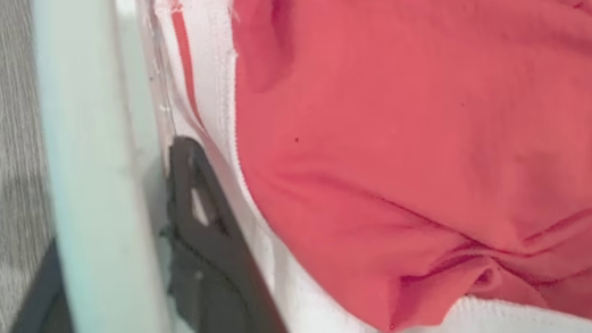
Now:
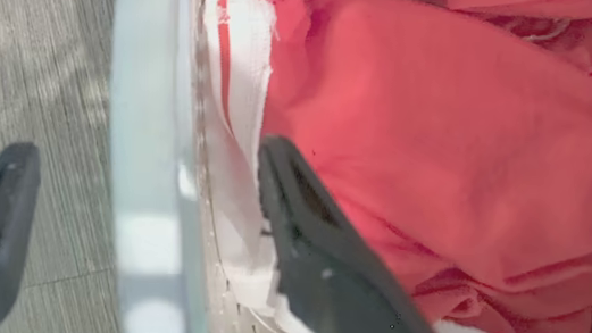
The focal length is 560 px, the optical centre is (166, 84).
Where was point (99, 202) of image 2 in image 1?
out of view
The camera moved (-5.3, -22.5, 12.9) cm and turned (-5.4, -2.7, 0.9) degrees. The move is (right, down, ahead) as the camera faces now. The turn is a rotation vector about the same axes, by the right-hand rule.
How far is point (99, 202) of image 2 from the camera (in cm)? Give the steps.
Same point in image 1: out of view, so can't triangulate
Depth by eye ≈ 25.4 cm
